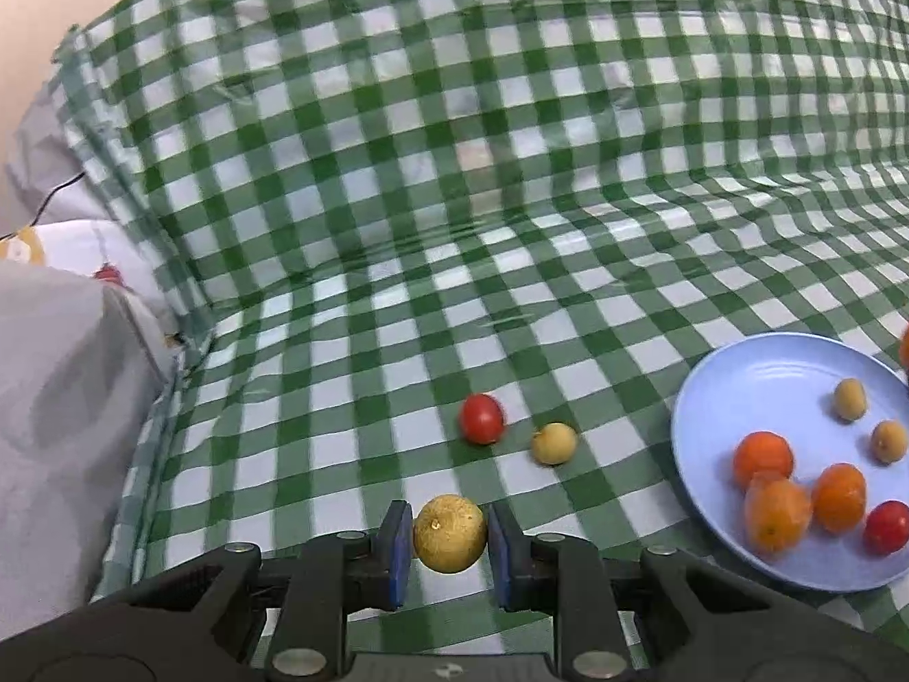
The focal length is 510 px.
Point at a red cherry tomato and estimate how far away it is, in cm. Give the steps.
Location: (482, 417)
Edges: (478, 393), (484, 445)
Apparent size = √((484 - 478)² + (445 - 393)²) = 52 px
True size ≈ 3.4 cm
Distance from the camera = focal length · true size / apparent size = 510 · 3.4 / 52 = 33.3 cm
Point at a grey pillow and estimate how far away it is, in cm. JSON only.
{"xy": [20, 427], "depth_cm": 24.7}
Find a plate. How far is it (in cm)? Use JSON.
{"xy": [728, 371], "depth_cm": 31.5}
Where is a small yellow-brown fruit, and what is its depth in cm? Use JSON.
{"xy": [450, 533], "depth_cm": 13.2}
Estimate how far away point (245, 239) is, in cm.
49.4
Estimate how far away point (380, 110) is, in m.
0.46
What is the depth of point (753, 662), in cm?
5.3
